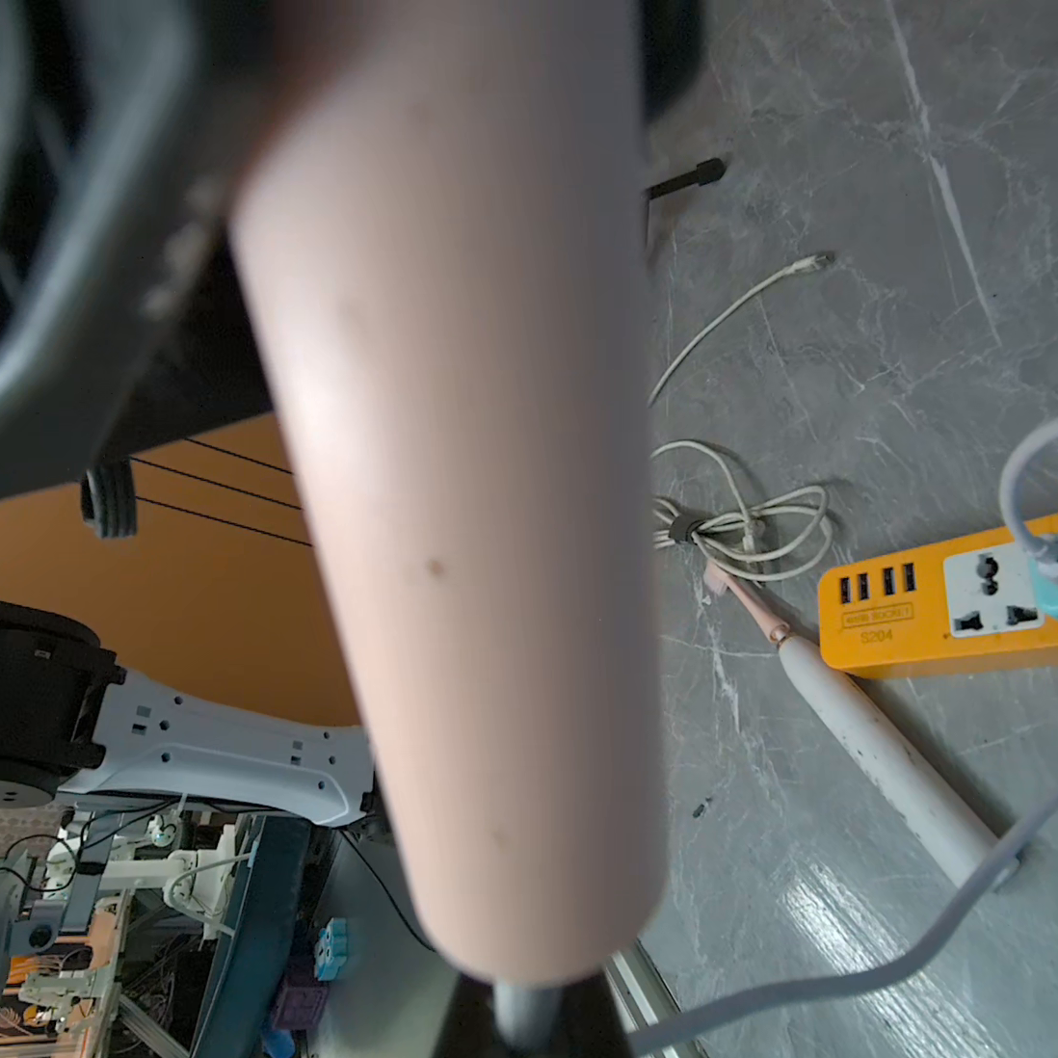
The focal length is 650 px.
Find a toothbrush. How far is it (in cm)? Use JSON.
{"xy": [940, 821], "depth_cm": 27.2}
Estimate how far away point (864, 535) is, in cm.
35.6
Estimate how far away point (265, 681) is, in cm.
82.1
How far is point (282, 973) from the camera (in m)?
0.834
